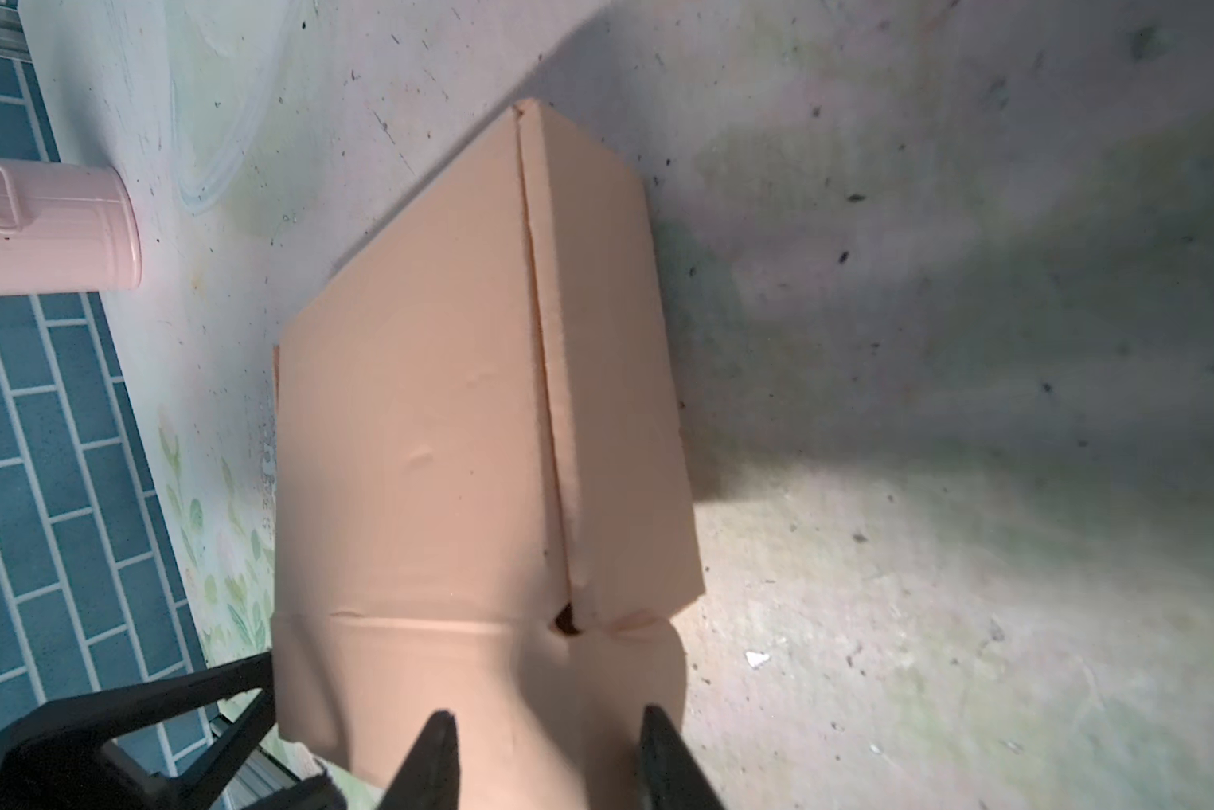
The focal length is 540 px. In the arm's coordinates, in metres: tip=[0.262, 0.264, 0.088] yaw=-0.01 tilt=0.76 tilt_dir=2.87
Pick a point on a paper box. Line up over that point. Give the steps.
Paper box: pixel (485, 485)
Going straight down, the gripper lands at: (542, 728)
Offset right in the picture ≈ -0.026 m
Offset up in the picture ≈ 0.033 m
Picture right, in the arm's axes = (cos(yaw), sin(yaw)) = (cos(-0.01), sin(-0.01)) = (1.000, -0.010)
Picture up, in the arm's axes = (-sin(yaw), cos(yaw)) = (0.010, 1.000)
Move = offset right × picture right + offset up × picture up = -0.026 × (1.000, -0.010) + 0.033 × (0.010, 1.000) = (-0.026, 0.033) m
Target = tip + move = (0.262, 0.264) + (-0.026, 0.033) = (0.236, 0.297) m
Length of the move = √((-0.026)² + 0.033²) = 0.042 m
Lined up to begin with (within 0.02 m)? 0.042 ≥ 0.02, so no
